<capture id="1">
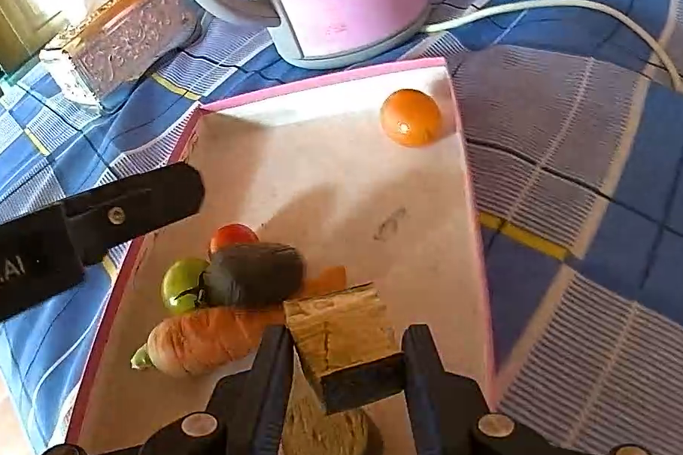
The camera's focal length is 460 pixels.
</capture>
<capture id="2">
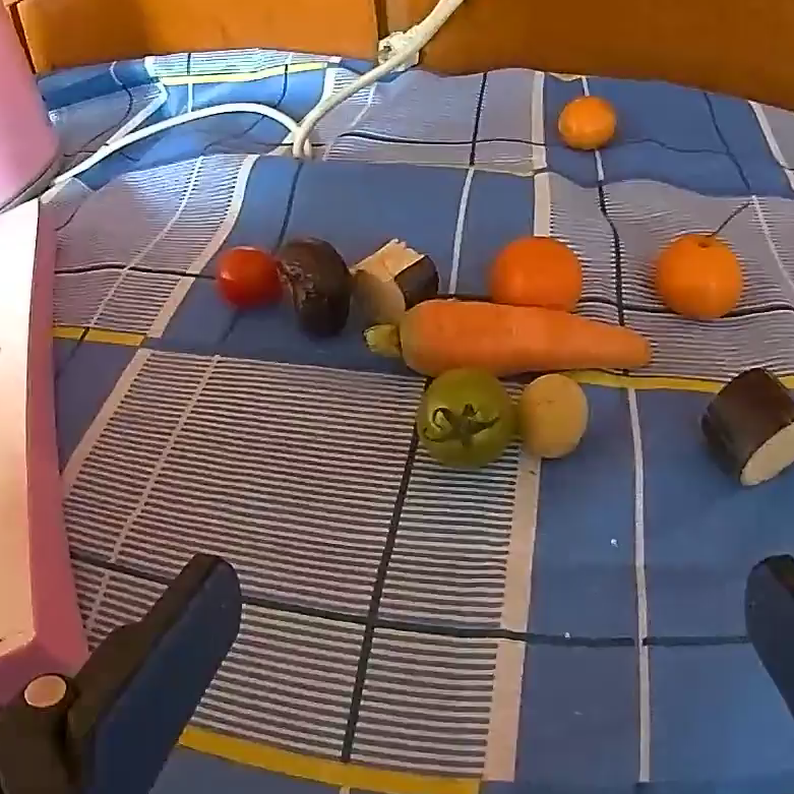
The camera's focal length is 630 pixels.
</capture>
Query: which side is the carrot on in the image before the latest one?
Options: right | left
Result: left
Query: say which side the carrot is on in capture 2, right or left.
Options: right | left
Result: right
